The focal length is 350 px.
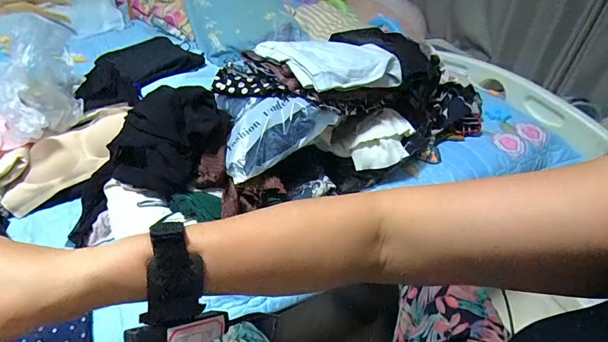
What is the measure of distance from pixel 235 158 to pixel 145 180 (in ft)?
0.603

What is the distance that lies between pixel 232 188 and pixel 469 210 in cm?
48.0

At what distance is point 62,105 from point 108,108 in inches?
4.25

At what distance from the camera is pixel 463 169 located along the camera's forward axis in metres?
0.870

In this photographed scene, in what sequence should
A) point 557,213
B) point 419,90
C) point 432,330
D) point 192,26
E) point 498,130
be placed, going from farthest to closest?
point 192,26 → point 498,130 → point 419,90 → point 432,330 → point 557,213

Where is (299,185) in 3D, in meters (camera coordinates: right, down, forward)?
(-0.010, 0.029, 0.739)

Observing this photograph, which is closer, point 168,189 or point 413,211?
point 413,211

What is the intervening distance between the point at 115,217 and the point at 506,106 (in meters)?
1.063

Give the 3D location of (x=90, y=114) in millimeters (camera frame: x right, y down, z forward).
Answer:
(-531, -141, 880)

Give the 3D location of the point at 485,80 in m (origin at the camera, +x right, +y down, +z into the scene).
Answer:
(0.602, -0.301, 1.173)

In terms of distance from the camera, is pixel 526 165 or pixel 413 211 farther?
pixel 526 165

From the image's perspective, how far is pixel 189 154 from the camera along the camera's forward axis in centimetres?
69.4

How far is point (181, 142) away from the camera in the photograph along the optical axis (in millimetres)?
683

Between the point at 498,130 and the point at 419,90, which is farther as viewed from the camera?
the point at 498,130

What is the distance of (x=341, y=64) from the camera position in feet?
2.346

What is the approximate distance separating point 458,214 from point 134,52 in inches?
49.31

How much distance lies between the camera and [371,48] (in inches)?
31.39

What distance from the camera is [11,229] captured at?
0.721 meters

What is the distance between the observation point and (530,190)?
233 mm

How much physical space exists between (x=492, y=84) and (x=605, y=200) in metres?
1.115

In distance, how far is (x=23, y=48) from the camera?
2.349 feet

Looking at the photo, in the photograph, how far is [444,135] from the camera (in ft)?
3.003

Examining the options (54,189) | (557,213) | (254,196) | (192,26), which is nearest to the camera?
(557,213)
